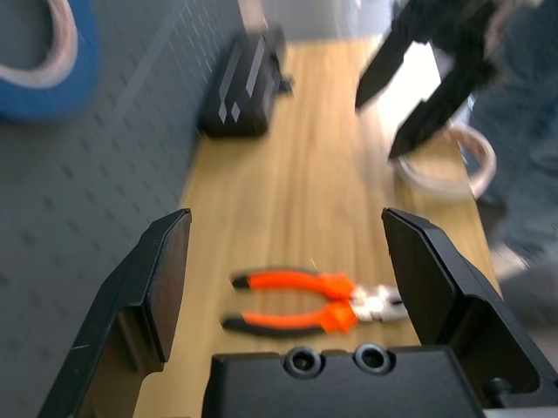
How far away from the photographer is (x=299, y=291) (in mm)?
295

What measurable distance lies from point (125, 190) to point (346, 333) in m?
0.207

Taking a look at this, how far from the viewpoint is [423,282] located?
0.100 metres

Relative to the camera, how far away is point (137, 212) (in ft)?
0.922

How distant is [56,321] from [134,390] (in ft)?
0.506

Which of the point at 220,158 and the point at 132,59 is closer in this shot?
the point at 132,59

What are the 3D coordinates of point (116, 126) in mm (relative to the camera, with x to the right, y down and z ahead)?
(-123, -64, 258)

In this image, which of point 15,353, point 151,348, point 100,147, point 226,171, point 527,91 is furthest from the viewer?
point 527,91

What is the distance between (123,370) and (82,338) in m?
0.013

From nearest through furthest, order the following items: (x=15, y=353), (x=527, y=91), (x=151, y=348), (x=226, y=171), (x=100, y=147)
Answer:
(x=151, y=348) → (x=15, y=353) → (x=100, y=147) → (x=226, y=171) → (x=527, y=91)

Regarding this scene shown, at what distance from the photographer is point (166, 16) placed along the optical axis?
0.336 metres

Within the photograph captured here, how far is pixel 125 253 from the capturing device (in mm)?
265

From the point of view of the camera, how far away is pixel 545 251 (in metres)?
0.743

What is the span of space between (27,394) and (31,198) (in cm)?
10.5

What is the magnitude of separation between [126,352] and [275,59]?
44.1 centimetres

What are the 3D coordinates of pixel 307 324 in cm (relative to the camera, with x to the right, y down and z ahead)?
(2.2, 9.0, 27.2)

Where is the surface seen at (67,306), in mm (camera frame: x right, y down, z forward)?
(-130, 59, 209)

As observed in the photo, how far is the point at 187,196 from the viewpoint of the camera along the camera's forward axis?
36.1 centimetres

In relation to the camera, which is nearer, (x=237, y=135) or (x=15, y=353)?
(x=15, y=353)

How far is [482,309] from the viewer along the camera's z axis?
3.17 inches

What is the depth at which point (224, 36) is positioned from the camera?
0.489 m

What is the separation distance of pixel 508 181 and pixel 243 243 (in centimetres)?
76.4
